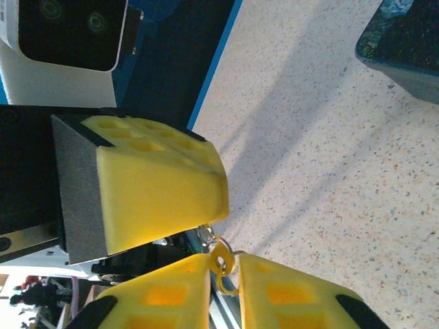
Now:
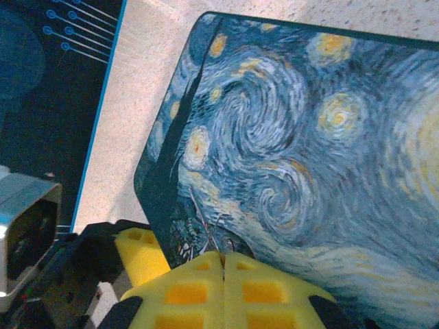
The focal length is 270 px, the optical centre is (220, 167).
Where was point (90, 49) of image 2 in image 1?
out of view
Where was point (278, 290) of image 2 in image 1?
on the gripper
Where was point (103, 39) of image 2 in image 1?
out of view
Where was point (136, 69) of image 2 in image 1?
out of view
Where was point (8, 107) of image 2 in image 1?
[147, 31]
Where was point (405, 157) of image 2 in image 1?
out of view
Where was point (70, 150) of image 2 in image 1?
[189, 81]
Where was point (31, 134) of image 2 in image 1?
[160, 60]
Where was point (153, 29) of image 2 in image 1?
out of view
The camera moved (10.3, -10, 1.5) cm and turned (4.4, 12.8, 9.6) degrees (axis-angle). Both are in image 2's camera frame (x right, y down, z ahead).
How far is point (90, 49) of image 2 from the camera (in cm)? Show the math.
Match in image 1: out of view, so can't triangulate
Estimated depth ≈ 65.6 cm
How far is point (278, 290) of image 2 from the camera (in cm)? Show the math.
Match in image 1: it moves with the camera, so can't triangulate
Estimated depth ≈ 7.1 cm
